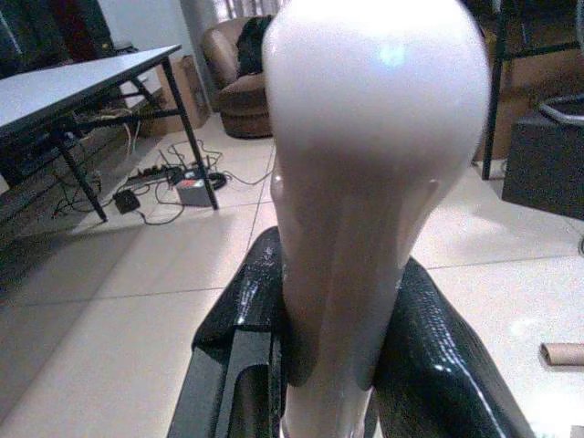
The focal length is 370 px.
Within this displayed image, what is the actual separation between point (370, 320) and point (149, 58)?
1.203 m

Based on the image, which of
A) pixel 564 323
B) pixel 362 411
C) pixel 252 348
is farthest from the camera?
pixel 564 323

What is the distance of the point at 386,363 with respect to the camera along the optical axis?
6.4cm

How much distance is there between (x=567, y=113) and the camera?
3.338ft

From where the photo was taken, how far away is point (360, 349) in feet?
0.206

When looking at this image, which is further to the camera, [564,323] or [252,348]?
[564,323]

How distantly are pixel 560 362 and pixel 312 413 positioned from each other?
92.5cm

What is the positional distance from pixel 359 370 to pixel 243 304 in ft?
0.081

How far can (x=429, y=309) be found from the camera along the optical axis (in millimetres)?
61

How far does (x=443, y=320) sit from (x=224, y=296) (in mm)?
39

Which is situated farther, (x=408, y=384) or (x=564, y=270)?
(x=564, y=270)

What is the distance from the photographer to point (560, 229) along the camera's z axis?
1.090m

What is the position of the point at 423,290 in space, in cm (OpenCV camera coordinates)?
(2.2, 1.2, 6.5)

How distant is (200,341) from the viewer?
0.060 metres

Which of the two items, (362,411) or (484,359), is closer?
(484,359)

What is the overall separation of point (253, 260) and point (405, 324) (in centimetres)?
2.9

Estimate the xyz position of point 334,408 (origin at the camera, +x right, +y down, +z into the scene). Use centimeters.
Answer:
(0.8, 3.8, 7.5)

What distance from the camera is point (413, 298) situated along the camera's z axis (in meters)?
0.064

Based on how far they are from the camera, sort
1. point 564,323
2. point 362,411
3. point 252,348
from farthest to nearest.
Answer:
point 564,323 > point 362,411 > point 252,348

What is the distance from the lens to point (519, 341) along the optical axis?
83.7 centimetres

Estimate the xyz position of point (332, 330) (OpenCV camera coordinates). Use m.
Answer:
(0.006, 0.018, 0.060)

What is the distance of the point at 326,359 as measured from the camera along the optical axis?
0.212ft
